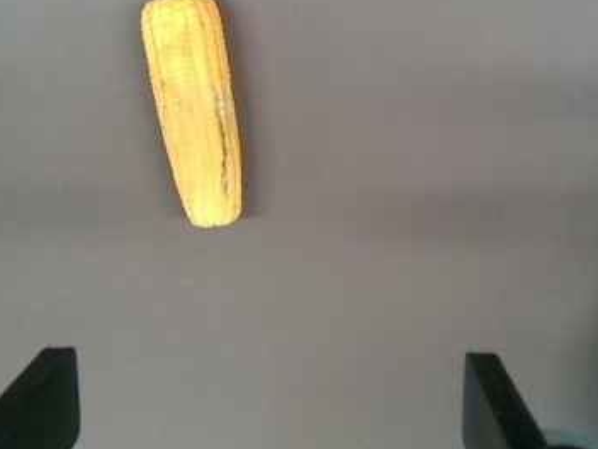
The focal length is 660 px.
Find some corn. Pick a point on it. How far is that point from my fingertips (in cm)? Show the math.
Where the fingertips would meet: pixel (277, 368), depth ≈ 16.4 cm
Corn: pixel (182, 22), depth ≈ 39.6 cm
Forward = object depth − fingertip depth = 39.6 − 16.4 = 23.2 cm
Right of the fingertips ≈ -7.2 cm
Down from the fingertips ≈ -12.3 cm
Total distance = √(forward² + right² + down²) = √(23.2² + (-7.2)² + (-12.3)²) = 27.2 cm
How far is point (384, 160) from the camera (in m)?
0.465
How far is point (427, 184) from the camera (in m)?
0.469
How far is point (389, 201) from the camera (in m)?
0.472
